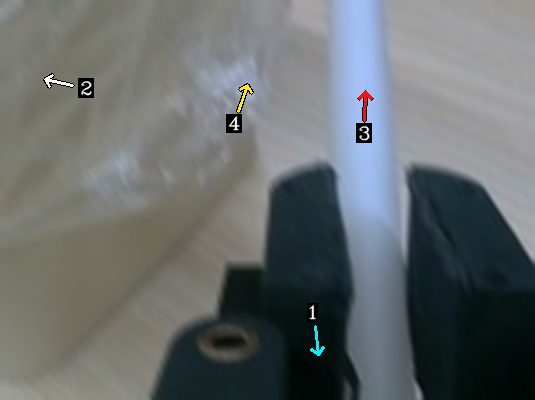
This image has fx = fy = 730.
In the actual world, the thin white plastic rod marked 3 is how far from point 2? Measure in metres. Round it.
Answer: About 0.08 m, straight-line.
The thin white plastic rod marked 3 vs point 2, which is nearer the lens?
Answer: The thin white plastic rod marked 3, it seems.
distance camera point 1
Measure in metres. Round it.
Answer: 0.08 m.
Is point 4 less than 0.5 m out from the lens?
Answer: Yes.
